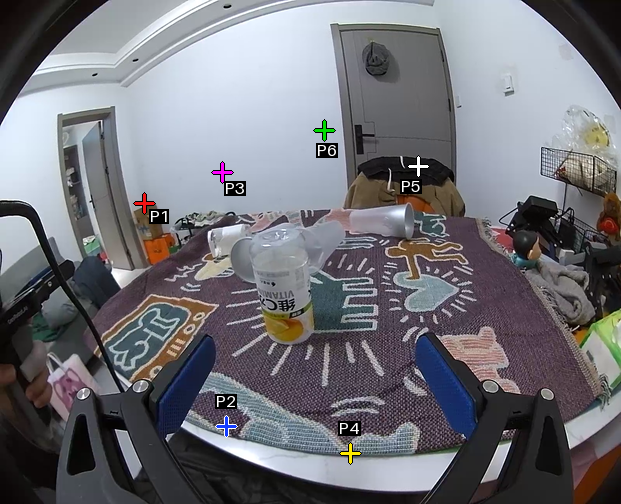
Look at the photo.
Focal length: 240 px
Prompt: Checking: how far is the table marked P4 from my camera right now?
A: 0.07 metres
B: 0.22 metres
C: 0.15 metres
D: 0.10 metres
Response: C

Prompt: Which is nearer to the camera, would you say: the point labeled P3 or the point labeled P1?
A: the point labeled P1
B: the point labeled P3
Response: B

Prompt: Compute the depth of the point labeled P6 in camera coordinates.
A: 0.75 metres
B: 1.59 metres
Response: B

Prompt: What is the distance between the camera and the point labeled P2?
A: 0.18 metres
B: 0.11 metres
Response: A

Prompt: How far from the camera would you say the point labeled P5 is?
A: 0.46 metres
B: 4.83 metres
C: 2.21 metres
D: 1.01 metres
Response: D

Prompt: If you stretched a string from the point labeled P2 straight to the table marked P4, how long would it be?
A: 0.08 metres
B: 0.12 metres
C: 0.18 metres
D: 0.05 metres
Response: B

